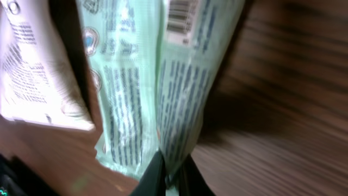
What left/right and up/down correction puts the printed barcode at [179, 15] dead ahead of the jaws in cm? Answer: I'd say 0.3 cm right and 7.1 cm up.
How far must the end effector move forward until its tips are level with the printed barcode at [179, 15] in cm? Answer: I'd say 1.3 cm.
